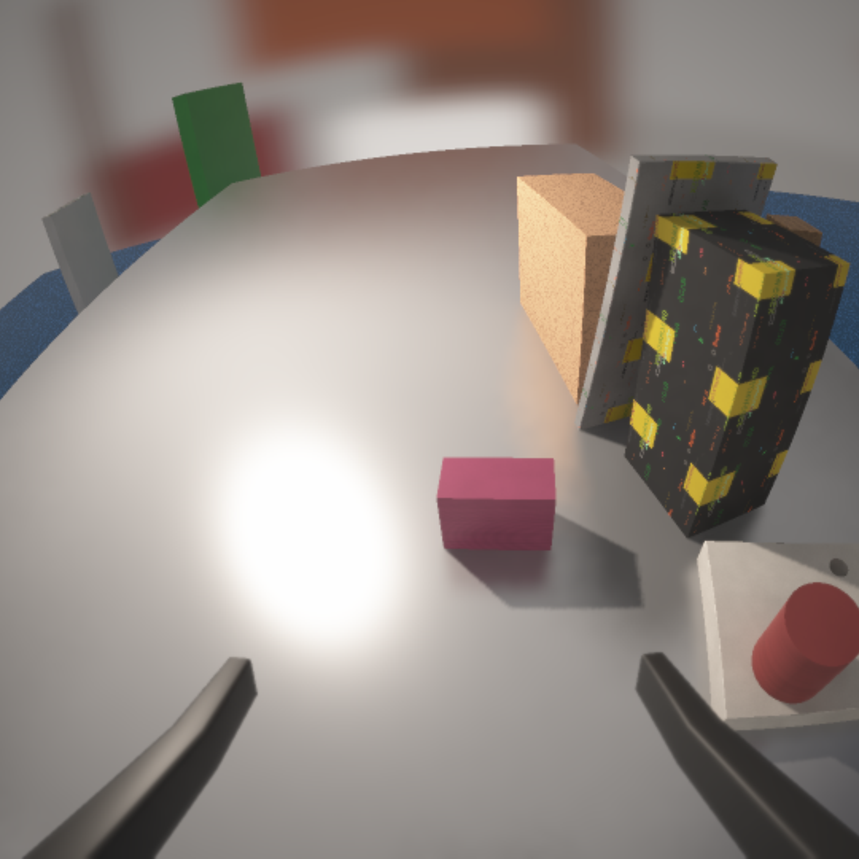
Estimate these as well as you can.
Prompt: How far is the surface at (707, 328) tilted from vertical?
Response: About 0°

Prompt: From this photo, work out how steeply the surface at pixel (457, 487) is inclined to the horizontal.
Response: About 0°

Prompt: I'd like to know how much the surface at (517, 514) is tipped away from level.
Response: About 90°

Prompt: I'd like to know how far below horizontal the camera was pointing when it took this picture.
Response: About 39°

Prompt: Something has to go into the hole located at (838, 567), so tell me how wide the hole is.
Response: About 0.014 m

